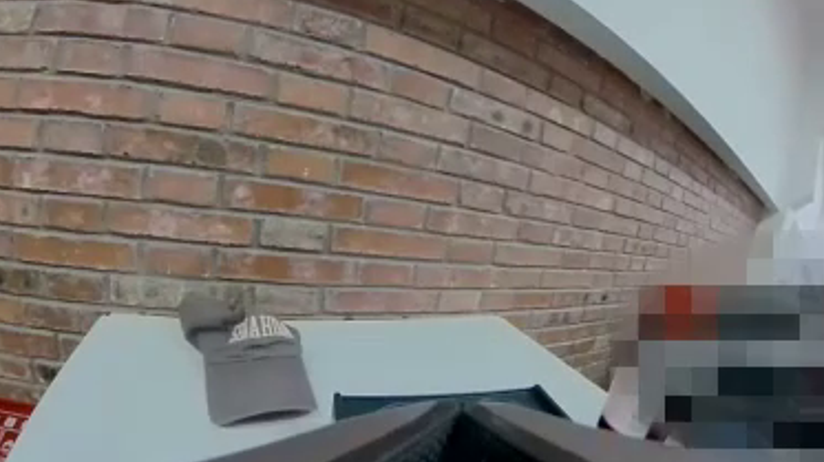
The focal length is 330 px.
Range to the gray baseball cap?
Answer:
Its depth is about 0.335 m.
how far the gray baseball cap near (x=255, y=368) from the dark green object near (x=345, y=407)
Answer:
Estimated: 0.132 m.
